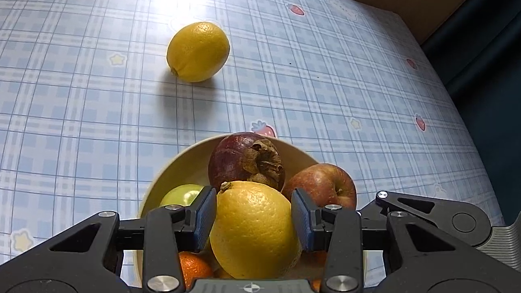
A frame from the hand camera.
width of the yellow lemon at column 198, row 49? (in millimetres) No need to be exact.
59 mm
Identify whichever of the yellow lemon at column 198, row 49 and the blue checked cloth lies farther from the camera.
the yellow lemon
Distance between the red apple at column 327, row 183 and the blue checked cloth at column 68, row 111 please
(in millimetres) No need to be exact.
204 mm
